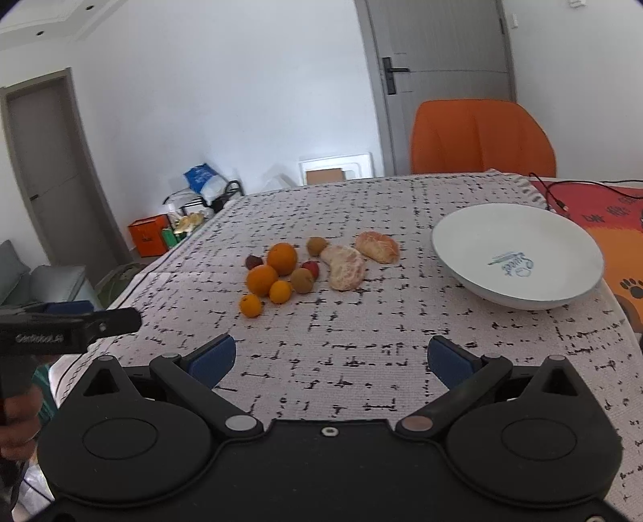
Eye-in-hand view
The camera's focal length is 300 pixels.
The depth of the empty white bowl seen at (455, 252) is 32.0cm.
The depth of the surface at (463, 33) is 120.7cm.
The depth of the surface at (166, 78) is 164.2cm.
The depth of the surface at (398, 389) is 21.2cm.
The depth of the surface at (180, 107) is 177.1cm.
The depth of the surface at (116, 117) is 183.9cm.
